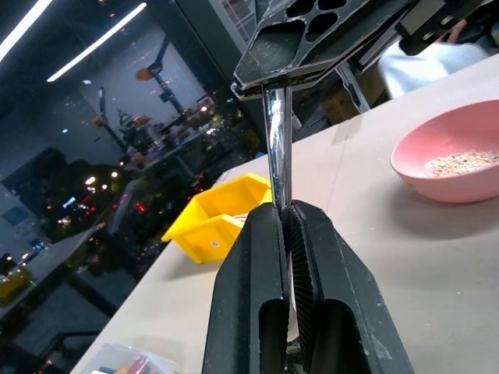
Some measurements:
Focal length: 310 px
Out of the spoon at (277, 153) and the pink bowl at (448, 163), the one further from the camera is the pink bowl.
